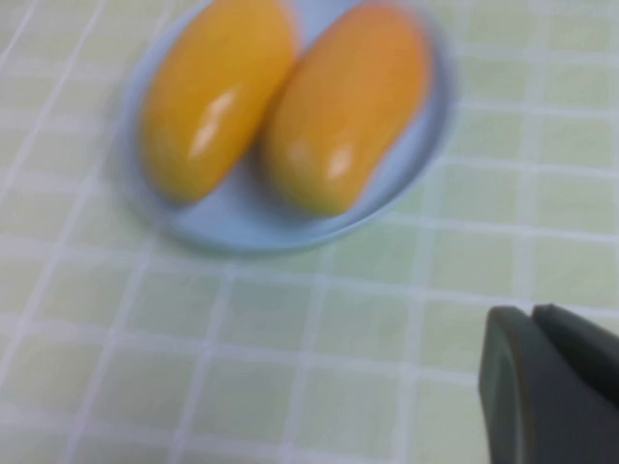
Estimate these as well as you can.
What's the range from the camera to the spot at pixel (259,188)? approximately 32 cm
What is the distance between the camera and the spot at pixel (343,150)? approximately 28 cm
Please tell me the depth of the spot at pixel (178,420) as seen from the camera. approximately 26 cm
